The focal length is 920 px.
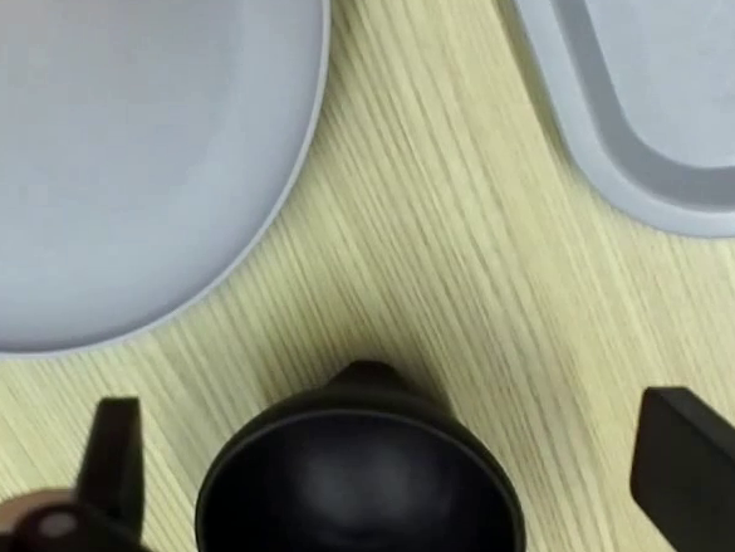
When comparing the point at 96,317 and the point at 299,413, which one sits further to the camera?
the point at 96,317

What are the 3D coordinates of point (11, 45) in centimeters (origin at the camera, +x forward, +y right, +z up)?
(32.9, -13.0, 8.5)

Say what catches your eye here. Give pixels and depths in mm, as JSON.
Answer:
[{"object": "grey tray", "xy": [597, 135], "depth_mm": 324}, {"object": "grey plate", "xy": [108, 198], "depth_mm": 349}]

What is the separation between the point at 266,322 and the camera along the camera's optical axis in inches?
14.61

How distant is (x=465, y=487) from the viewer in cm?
35.3

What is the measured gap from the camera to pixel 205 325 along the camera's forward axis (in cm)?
37.2

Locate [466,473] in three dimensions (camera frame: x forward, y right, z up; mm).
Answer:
(349, 36, -74)

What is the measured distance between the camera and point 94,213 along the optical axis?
352 millimetres

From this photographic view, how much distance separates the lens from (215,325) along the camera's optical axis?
0.372m

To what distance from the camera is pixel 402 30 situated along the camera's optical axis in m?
0.326

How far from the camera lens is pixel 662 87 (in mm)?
332

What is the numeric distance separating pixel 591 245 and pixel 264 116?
0.418 ft

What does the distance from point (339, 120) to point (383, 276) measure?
62 millimetres

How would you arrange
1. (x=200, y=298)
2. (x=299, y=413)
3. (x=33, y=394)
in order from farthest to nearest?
(x=33, y=394) → (x=200, y=298) → (x=299, y=413)

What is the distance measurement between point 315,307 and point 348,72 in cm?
9.2

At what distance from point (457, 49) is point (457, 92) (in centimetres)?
1.4

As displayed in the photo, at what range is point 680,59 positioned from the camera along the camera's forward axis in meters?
0.329

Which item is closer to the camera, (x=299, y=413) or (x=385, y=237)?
(x=299, y=413)
